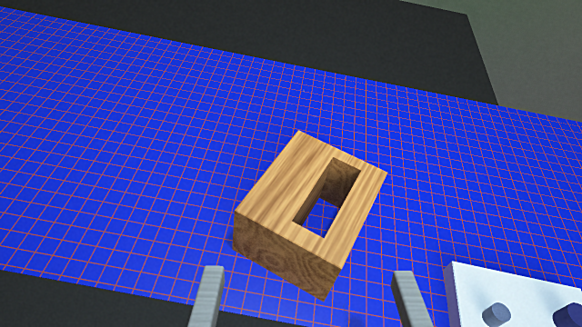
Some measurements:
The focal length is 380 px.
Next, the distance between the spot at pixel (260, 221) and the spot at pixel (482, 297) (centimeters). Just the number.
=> 12.4
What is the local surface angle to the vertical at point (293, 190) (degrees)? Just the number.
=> 90
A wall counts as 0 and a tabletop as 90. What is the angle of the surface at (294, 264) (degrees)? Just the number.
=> 0
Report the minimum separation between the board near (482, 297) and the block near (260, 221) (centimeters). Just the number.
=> 5.2
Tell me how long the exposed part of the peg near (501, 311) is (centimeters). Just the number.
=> 1.0
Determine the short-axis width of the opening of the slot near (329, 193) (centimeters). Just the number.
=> 1.7
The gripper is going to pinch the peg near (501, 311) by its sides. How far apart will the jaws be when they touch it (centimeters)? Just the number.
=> 0.9
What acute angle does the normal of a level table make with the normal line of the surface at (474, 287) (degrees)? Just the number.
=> 0
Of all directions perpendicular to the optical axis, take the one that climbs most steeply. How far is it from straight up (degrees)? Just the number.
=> 48
